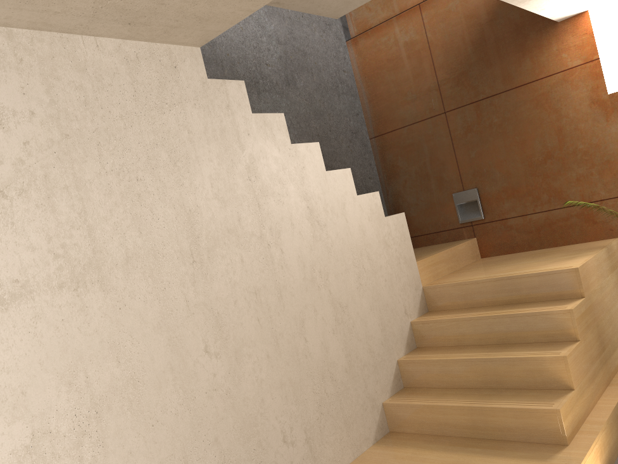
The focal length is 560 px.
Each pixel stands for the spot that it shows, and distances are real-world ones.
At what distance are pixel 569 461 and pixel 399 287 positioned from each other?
149cm

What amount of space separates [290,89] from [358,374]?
93.4 inches

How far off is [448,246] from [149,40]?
2873 mm

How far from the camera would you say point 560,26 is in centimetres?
402

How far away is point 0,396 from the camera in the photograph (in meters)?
1.89

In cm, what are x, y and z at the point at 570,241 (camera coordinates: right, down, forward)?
(196, 7, 422)

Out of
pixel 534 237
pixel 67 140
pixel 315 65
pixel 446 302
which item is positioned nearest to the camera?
pixel 67 140

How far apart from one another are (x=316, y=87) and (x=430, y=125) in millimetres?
1027

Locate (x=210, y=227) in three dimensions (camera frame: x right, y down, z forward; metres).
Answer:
(-0.47, -0.02, 2.67)

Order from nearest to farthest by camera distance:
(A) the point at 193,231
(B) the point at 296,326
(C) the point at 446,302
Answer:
(A) the point at 193,231, (B) the point at 296,326, (C) the point at 446,302

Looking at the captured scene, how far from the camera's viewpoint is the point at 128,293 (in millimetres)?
2302

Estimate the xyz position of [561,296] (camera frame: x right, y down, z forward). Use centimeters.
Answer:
(151, 38, 334)

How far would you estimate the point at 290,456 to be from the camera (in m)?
2.79

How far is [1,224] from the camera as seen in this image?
1.99 m

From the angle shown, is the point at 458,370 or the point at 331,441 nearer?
the point at 331,441

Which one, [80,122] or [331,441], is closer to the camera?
[80,122]

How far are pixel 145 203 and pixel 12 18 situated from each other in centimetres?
85

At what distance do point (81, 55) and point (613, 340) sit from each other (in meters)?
3.38

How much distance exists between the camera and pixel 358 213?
3546 millimetres

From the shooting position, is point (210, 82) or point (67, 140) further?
point (210, 82)

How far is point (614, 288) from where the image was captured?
372 centimetres

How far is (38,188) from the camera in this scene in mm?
2107

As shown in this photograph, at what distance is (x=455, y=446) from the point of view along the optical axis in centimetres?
298
